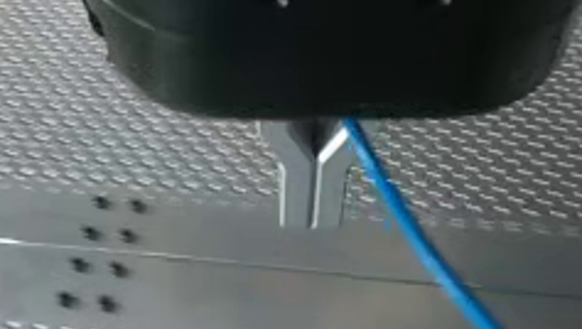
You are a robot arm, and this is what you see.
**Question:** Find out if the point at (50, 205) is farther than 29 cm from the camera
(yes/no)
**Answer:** yes

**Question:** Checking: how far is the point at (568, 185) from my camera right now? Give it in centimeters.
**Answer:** Its depth is about 58.4 cm.

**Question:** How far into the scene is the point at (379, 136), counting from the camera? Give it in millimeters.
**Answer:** The depth is 628 mm.

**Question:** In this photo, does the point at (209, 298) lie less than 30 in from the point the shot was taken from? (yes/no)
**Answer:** yes

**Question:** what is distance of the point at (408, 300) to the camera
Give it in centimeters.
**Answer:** The camera is 51.7 cm from the point at (408, 300).

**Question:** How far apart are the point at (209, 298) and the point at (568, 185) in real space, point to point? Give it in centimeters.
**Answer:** It's about 28.7 cm.

